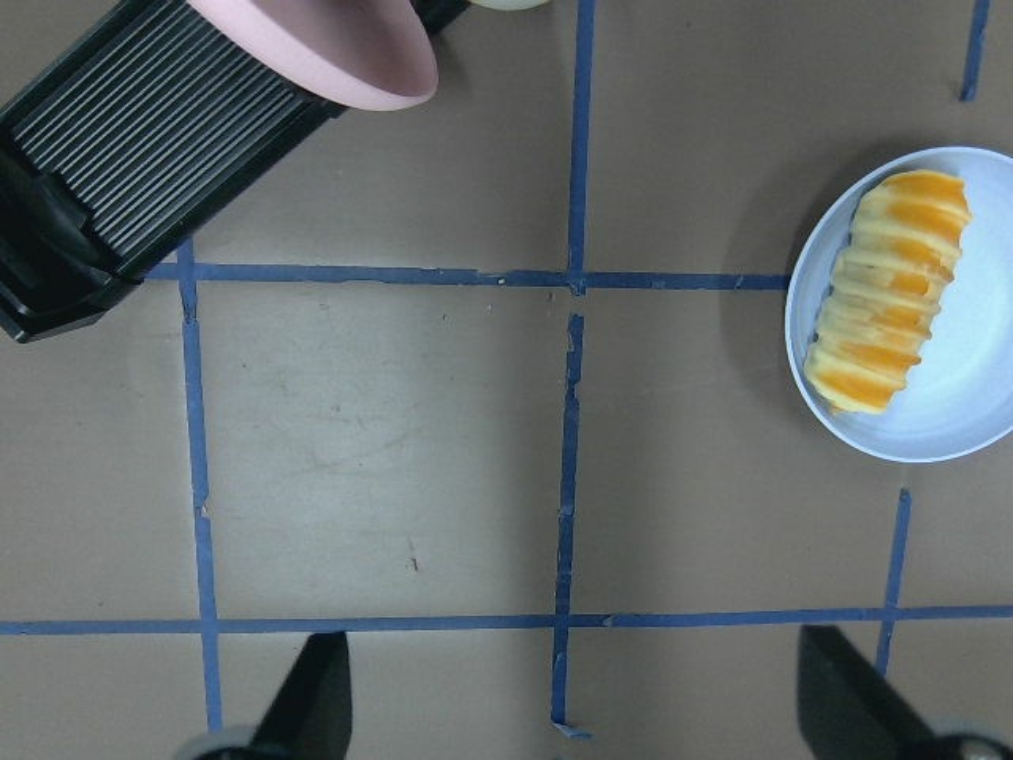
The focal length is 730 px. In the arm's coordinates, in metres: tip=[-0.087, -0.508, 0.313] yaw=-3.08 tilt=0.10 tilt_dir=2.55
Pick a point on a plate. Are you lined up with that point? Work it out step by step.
Plate: pixel (955, 404)
Where the gripper would land: (493, 385)
Offset right in the image: about 0.314 m
Offset up in the image: about -0.024 m
Image right, in the arm's axes = (cos(yaw), sin(yaw)) = (cos(-3.08), sin(-3.08)) = (-0.998, -0.062)
Image up, in the arm's axes = (-sin(yaw), cos(yaw)) = (0.062, -0.998)
Move = offset right * image right + offset up * image up = 0.314 * (-0.998, -0.062) + (-0.024) * (0.062, -0.998) = (-0.315, 0.004) m
Target = tip + move = (-0.087, -0.508) + (-0.315, 0.004) = (-0.402, -0.504) m
Length of the move = sqrt((-0.315)^2 + 0.004^2) = 0.315 m
Lined up (within 0.02 m)? 0.315 >= 0.02, so no
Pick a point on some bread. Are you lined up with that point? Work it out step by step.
Bread: pixel (891, 276)
Where the gripper would land: (493, 385)
Offset right in the image: about 0.237 m
Offset up in the image: about 0.066 m
Image right, in the arm's axes = (cos(yaw), sin(yaw)) = (cos(-3.08), sin(-3.08)) = (-0.998, -0.062)
Image up, in the arm's axes = (-sin(yaw), cos(yaw)) = (0.062, -0.998)
Move = offset right * image right + offset up * image up = 0.237 * (-0.998, -0.062) + 0.066 * (0.062, -0.998) = (-0.232, -0.081) m
Target = tip + move = (-0.087, -0.508) + (-0.232, -0.081) = (-0.319, -0.589) m
Length of the move = sqrt((-0.232)^2 + (-0.081)^2) = 0.246 m
Lined up (within 0.02 m)? 0.246 >= 0.02, so no
